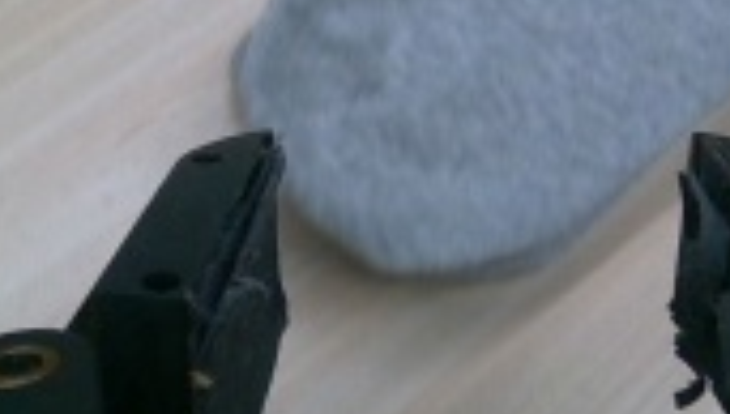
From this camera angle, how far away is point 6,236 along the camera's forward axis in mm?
167

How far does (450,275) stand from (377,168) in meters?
0.024

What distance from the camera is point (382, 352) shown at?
163mm

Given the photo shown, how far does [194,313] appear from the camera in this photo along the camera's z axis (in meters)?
0.074

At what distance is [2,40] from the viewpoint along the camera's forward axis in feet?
0.610

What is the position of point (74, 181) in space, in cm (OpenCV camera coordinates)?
(-5.3, -0.5, 17.3)

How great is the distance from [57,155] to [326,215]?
53 mm

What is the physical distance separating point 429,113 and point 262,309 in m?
0.093

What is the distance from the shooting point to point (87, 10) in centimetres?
19.2

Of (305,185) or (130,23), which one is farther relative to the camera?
(130,23)

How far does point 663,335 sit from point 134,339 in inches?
4.79

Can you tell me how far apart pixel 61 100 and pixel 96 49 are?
14mm

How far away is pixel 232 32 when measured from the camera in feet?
0.634

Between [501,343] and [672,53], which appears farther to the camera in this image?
[672,53]

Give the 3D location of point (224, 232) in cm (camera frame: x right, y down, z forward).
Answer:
(-1.3, 0.2, 8.4)

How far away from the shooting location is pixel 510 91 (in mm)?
181

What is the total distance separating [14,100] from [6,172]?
0.053ft

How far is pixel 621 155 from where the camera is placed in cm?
18.0

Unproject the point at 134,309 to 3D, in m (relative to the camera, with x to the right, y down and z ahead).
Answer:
(-0.018, 0.008, 0.073)

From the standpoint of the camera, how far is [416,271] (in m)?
0.167
